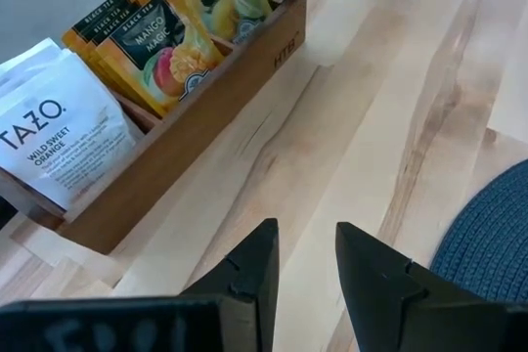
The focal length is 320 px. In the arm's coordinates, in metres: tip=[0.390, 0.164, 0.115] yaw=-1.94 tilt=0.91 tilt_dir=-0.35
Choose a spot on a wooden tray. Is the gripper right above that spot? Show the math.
Wooden tray: at (96, 224)
Going straight down, the gripper lands at: (302, 295)
Gap right in the image ≈ -0.121 m
Gap up in the image ≈ 0.033 m
Image right, in the arm's axes = (cos(yaw), sin(yaw)) = (cos(-1.94), sin(-1.94)) = (-0.361, -0.933)
Image up, in the arm's axes = (-sin(yaw), cos(yaw)) = (0.933, -0.361)
Move = gap right · image right + gap up · image up = -0.121 · (-0.361, -0.933) + 0.033 · (0.933, -0.361) = (0.074, 0.101) m
New position = tip + move = (0.390, 0.164) + (0.074, 0.101) = (0.464, 0.265) m
Distance to move = √(0.074² + 0.101²) = 0.125 m
Lined up (within 0.02 m)? 0.125 ≥ 0.02, so no
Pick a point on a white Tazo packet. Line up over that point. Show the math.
White Tazo packet: at (59, 133)
Going straight down, the gripper lands at: (302, 295)
Gap right in the image ≈ -0.136 m
Gap up in the image ≈ 0.071 m
Image right, in the arm's axes = (cos(yaw), sin(yaw)) = (cos(-1.94), sin(-1.94)) = (-0.361, -0.933)
Image up, in the arm's axes = (-sin(yaw), cos(yaw)) = (0.933, -0.361)
Move = gap right · image right + gap up · image up = -0.136 · (-0.361, -0.933) + 0.071 · (0.933, -0.361) = (0.115, 0.101) m
New position = tip + move = (0.390, 0.164) + (0.115, 0.101) = (0.505, 0.265) m
Distance to move = √(0.115² + 0.101²) = 0.153 m
Lined up already (within 0.02 m)? 0.153 ≥ 0.02, so no
